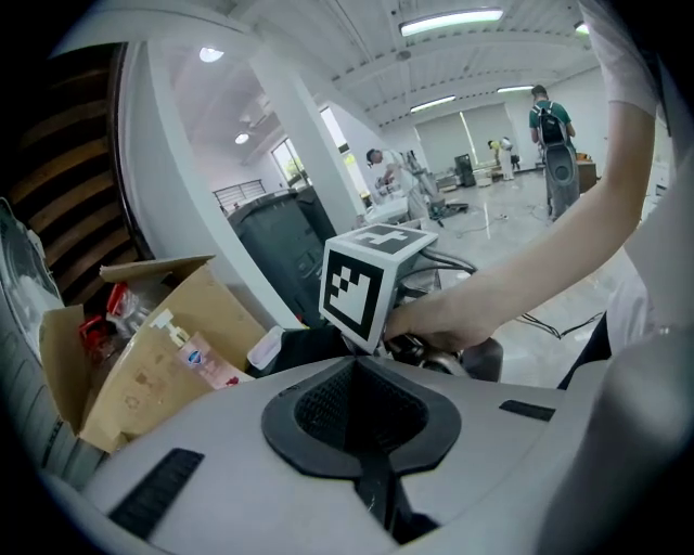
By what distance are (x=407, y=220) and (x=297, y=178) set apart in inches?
196.47

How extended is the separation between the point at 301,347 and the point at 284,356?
2.47 inches

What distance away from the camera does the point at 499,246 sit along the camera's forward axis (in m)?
1.534

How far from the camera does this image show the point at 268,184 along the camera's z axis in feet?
17.096

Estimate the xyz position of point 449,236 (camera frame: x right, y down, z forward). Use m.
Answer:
(1.473, -0.599, 2.224)

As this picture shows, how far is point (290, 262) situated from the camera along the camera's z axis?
0.950m

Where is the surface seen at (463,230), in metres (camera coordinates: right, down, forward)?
(1.724, -0.713, 2.194)

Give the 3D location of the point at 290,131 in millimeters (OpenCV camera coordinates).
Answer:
(-440, -1043, 912)

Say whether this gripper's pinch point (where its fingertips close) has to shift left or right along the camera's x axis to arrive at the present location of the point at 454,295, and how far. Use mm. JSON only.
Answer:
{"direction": "right", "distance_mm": 69}

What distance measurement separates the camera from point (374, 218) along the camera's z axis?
168.0 cm

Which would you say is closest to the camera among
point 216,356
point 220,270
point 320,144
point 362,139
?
point 216,356

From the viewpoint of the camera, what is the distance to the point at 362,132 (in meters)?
3.815

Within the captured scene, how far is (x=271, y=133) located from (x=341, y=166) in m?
5.093

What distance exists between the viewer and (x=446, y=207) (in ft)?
9.780

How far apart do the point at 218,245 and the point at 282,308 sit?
398 mm

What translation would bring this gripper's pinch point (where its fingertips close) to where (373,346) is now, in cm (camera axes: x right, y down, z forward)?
(0.6, -0.9, -1.1)

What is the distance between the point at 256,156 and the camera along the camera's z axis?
15.190ft

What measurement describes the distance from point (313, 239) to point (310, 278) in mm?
310

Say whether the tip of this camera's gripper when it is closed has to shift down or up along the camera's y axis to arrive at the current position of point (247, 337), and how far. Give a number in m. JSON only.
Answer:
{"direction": "down", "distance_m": 0.117}

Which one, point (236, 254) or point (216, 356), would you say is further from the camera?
point (236, 254)

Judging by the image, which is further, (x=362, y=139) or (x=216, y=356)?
(x=362, y=139)

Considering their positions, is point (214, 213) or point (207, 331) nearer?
point (207, 331)

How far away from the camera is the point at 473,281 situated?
108 mm

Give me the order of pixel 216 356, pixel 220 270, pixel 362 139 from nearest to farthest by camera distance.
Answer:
pixel 216 356
pixel 220 270
pixel 362 139

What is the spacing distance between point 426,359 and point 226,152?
6463mm

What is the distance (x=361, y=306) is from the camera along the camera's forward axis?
0.338ft

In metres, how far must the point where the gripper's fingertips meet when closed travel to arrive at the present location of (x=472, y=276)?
0.101
